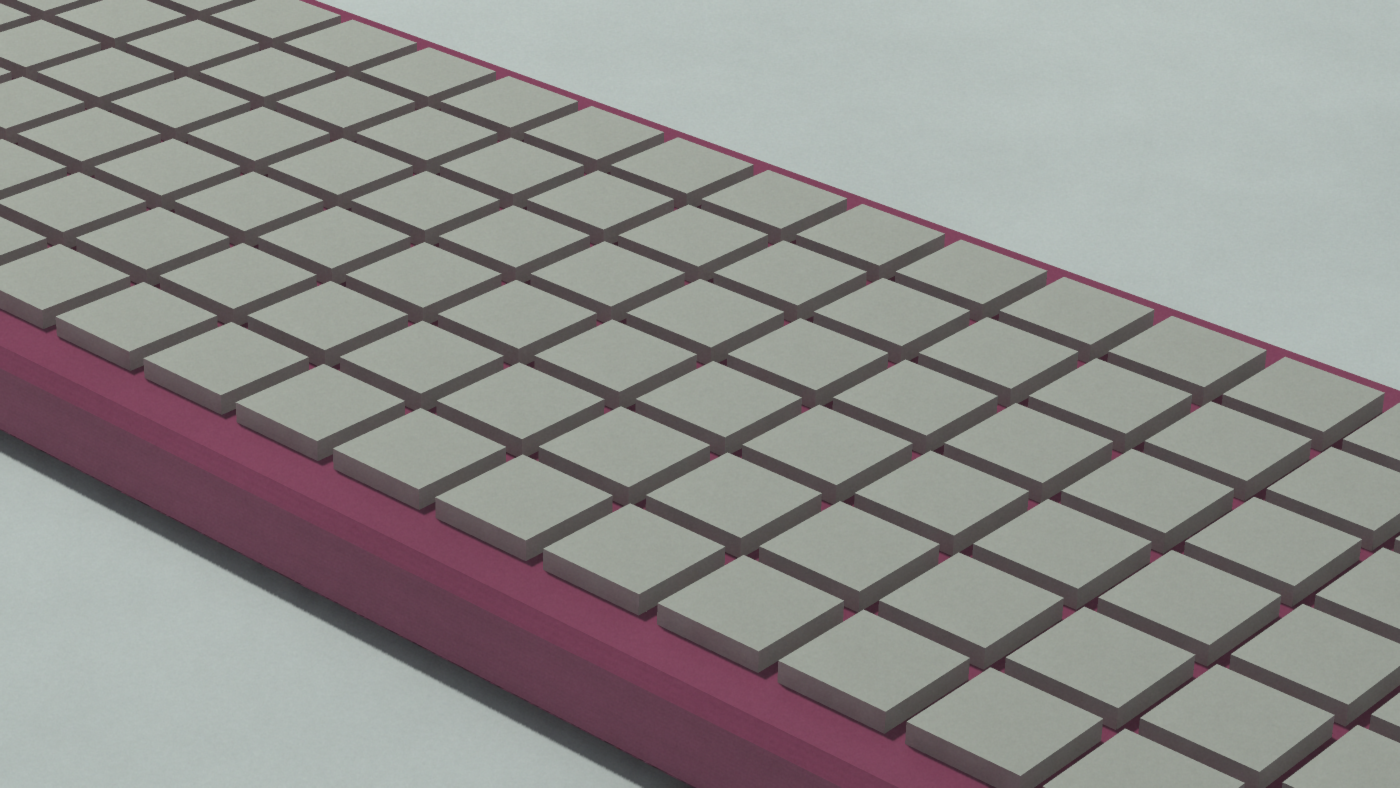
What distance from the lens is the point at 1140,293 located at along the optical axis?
508mm

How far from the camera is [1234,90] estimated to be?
58.7cm

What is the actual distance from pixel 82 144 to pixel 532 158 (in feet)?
0.23

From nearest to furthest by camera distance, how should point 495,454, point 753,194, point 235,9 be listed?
point 495,454, point 753,194, point 235,9

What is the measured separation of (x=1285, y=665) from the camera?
37.7 cm

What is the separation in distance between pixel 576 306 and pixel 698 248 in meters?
0.03

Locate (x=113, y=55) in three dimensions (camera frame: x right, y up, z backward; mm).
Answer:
(-99, 57, -542)

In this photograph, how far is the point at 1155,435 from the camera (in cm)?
42.8

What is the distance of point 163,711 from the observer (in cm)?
39.3

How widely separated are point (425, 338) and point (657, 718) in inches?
3.56

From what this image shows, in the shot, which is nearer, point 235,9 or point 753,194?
point 753,194

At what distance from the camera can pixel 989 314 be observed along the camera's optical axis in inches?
18.33

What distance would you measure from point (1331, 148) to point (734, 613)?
0.22 m

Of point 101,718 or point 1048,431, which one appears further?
point 1048,431

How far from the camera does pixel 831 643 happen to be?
379 mm

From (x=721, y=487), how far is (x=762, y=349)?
4.1cm

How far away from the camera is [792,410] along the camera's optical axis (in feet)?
1.43

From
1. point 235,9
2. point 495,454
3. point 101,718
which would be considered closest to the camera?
point 101,718

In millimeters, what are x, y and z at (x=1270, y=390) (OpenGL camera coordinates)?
(78, 0, -441)

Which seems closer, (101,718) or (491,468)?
(101,718)

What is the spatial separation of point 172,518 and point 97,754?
0.06 meters

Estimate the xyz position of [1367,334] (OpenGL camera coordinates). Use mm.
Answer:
(103, 9, -497)

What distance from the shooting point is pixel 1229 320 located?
0.50 metres
